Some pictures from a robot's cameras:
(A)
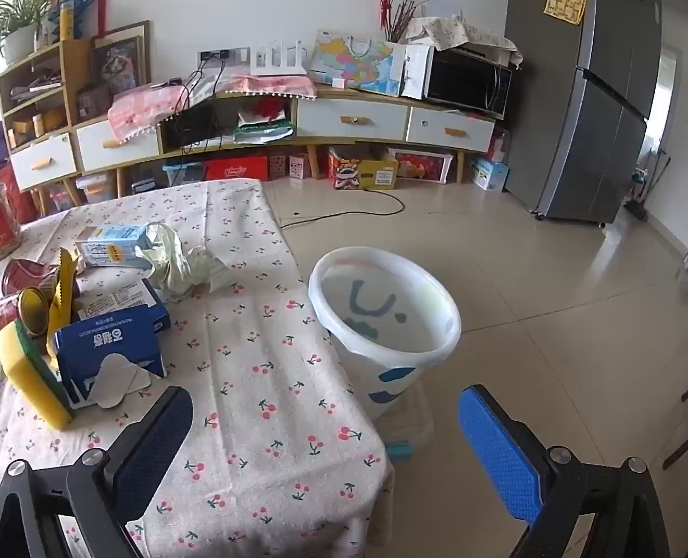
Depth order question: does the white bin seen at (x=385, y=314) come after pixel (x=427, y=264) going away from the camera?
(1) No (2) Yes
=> 1
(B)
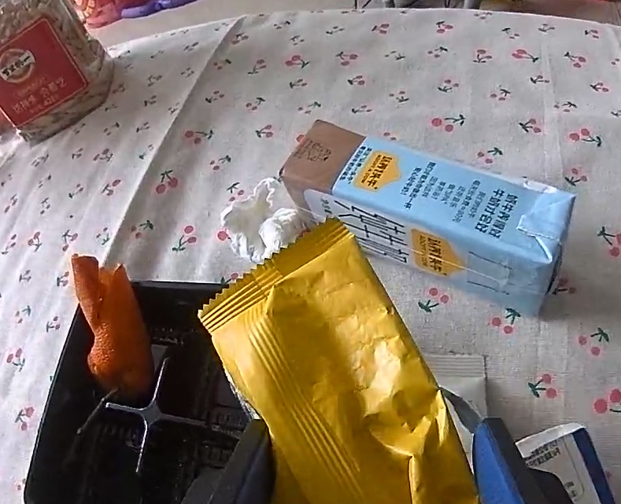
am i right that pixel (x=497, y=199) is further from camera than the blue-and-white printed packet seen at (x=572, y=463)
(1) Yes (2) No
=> 1
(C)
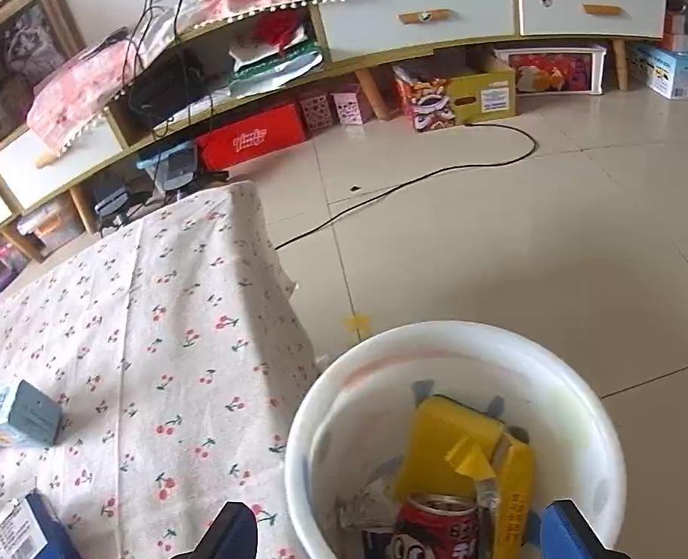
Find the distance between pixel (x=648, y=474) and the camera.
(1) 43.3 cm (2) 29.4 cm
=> 1
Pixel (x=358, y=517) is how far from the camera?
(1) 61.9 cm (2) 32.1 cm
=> 2
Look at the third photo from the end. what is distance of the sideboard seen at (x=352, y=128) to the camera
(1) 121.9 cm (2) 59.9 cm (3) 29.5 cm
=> 1
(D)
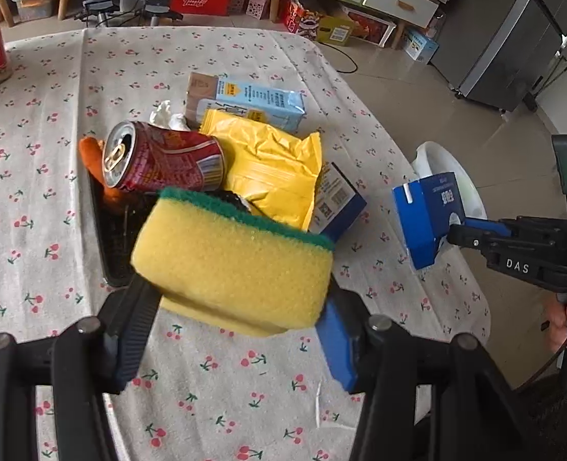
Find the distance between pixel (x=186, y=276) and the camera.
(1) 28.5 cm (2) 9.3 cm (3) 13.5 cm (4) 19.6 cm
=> 2
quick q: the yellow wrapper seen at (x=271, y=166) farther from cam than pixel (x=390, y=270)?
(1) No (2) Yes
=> 1
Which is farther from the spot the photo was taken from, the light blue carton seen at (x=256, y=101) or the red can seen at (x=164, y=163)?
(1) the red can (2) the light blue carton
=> 2
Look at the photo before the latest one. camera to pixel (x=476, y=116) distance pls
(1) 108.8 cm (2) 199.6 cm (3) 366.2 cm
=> 1
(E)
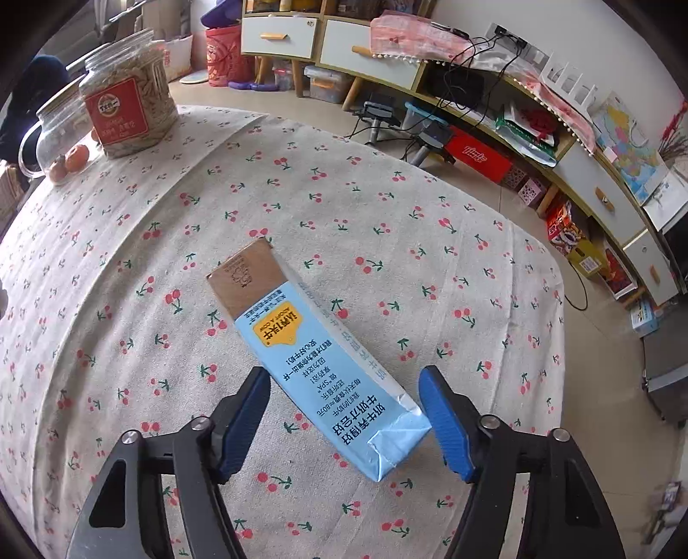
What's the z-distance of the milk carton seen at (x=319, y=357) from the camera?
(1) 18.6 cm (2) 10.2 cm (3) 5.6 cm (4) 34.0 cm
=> 2
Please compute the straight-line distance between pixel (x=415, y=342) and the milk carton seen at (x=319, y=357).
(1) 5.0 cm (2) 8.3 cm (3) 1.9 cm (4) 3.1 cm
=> 2
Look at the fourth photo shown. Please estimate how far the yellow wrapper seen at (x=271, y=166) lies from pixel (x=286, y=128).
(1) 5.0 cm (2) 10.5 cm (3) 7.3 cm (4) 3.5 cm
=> 2
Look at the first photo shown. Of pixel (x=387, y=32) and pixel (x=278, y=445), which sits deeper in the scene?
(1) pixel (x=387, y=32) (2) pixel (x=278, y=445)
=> 1
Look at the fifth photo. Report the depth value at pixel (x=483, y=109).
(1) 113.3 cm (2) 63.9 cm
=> 2
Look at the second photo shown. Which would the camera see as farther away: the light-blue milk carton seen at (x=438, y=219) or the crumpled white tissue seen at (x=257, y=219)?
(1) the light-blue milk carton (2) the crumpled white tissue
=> 2
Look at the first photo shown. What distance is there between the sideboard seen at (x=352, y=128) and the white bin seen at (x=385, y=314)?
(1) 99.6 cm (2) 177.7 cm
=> 1
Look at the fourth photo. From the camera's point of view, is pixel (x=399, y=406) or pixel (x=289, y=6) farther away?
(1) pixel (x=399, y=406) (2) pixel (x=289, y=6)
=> 2
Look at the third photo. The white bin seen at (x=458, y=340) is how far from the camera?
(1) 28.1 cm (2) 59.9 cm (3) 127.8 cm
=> 1
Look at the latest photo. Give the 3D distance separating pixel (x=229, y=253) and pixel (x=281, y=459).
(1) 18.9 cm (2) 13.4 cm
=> 2
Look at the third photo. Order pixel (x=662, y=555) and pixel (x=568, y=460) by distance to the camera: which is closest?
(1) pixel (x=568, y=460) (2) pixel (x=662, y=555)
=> 1
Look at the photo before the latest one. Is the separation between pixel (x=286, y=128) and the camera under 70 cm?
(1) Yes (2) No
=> 1
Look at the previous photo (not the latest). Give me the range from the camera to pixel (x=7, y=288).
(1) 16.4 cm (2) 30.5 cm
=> 1
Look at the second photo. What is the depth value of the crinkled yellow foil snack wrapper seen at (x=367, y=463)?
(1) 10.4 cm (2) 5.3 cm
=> 1
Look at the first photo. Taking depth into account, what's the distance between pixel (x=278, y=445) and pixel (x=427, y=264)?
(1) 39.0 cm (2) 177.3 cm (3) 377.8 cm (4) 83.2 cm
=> 4
